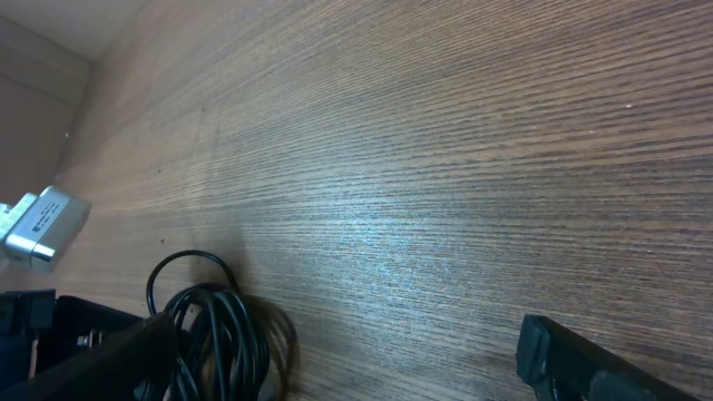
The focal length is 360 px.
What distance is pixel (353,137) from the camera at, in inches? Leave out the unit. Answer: 7.9
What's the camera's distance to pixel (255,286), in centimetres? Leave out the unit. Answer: 21.8
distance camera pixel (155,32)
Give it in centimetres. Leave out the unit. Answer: 52.7
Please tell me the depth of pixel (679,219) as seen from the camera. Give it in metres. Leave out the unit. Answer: 0.104
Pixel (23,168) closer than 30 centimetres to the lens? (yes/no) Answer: No
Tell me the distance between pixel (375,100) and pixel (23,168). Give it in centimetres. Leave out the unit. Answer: 81.8
